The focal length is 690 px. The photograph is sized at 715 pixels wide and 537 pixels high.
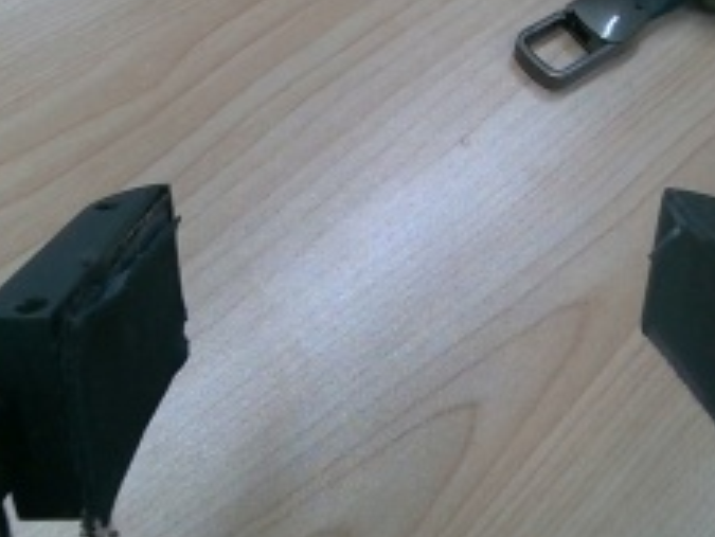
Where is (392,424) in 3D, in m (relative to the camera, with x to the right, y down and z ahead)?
(0.008, 0.035, 0.157)

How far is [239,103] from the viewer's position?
7.54 inches

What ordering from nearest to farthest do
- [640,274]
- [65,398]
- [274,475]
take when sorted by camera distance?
1. [65,398]
2. [274,475]
3. [640,274]

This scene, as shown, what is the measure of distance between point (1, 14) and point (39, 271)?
154 millimetres

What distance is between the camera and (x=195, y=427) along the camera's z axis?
15.5 centimetres

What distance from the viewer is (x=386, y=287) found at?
171 millimetres

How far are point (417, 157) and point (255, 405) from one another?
7.9 cm

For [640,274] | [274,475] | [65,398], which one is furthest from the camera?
[640,274]

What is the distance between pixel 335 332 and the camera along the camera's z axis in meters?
0.165

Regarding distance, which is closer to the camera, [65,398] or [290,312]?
[65,398]

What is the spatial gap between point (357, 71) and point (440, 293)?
72 millimetres

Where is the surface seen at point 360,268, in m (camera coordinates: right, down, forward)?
(0.001, 0.000, 0.173)

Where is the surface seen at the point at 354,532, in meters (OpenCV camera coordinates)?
(-0.001, 0.056, 0.148)

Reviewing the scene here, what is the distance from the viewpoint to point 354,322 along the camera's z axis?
0.547 ft

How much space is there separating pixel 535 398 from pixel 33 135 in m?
0.146

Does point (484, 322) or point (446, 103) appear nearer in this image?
point (484, 322)

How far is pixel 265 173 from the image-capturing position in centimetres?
18.3

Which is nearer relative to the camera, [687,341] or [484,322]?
[687,341]

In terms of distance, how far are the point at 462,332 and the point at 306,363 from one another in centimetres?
3.8

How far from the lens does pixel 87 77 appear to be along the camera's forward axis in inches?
7.58

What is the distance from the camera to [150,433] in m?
0.154

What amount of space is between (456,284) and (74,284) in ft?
0.357

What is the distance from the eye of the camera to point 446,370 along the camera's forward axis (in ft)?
0.535
